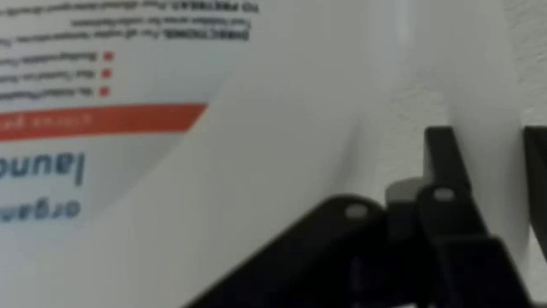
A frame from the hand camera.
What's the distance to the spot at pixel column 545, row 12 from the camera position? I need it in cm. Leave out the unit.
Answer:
43.5
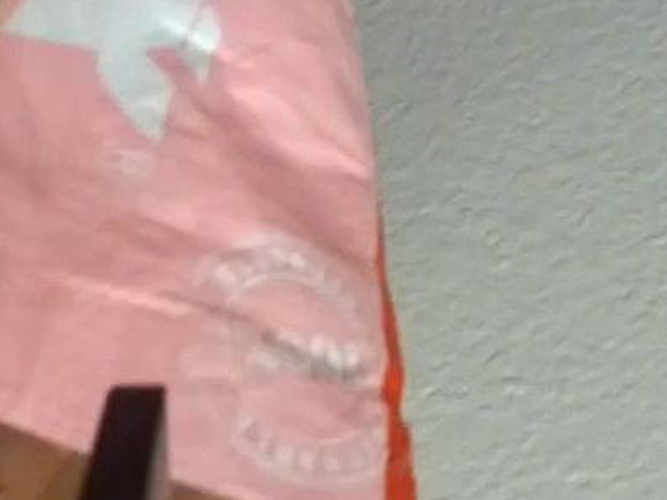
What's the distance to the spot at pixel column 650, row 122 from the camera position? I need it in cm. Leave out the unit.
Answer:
50.8
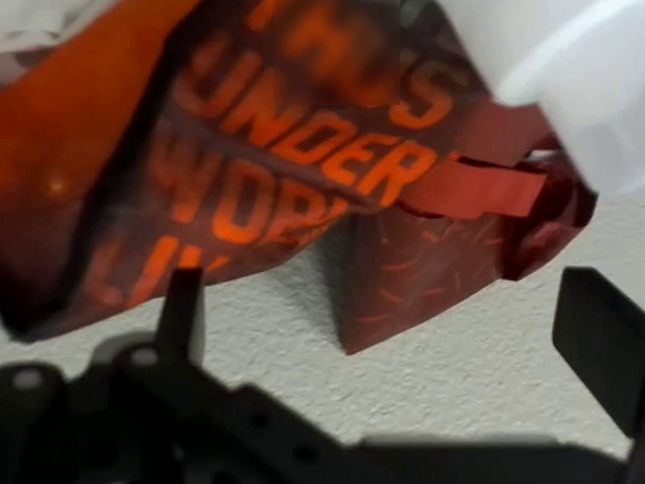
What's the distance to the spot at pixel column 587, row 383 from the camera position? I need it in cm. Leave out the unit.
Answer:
15.4
